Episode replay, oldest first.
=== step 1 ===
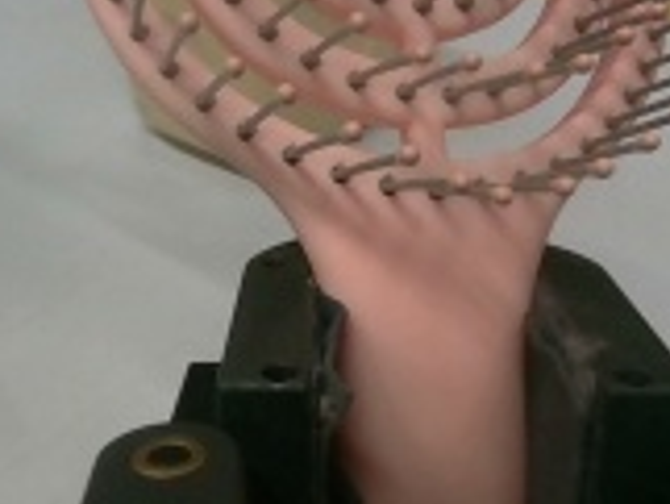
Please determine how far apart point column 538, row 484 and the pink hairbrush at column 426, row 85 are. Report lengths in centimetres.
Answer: 3.8
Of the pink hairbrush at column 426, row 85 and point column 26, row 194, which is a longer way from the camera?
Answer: point column 26, row 194
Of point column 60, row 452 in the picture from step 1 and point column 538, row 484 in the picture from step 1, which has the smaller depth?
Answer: point column 538, row 484 in the picture from step 1
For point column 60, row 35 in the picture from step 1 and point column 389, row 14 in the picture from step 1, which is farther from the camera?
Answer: point column 60, row 35 in the picture from step 1
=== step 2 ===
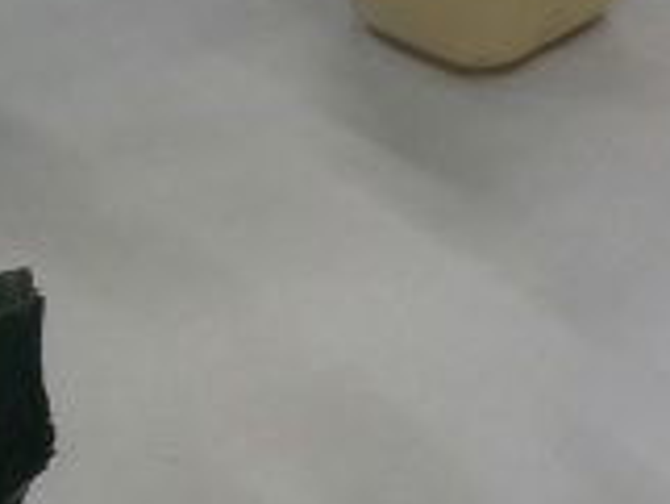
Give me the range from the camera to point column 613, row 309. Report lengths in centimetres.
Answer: 23.1
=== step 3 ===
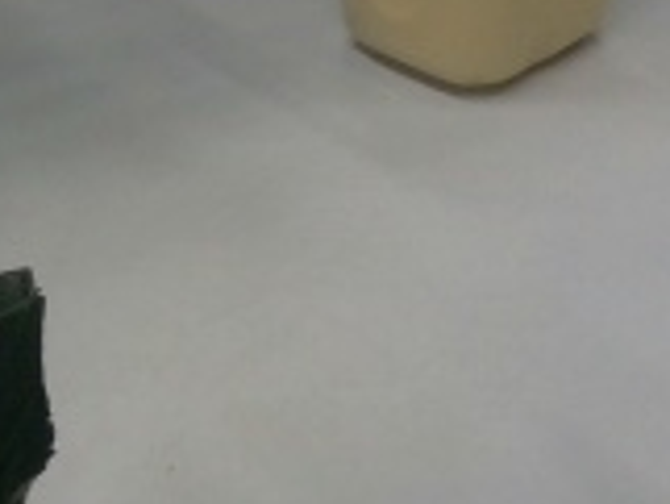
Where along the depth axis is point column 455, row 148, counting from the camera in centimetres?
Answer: 30.4
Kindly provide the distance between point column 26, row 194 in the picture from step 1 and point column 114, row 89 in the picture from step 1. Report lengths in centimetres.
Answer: 7.6
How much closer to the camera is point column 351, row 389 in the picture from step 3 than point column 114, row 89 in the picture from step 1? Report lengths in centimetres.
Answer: 15.2
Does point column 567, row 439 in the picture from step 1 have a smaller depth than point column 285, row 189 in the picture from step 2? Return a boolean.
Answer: true
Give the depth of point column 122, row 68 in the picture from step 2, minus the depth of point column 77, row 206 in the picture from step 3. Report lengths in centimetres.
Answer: 5.5
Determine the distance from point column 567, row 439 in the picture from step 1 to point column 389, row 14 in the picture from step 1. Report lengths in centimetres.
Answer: 3.9
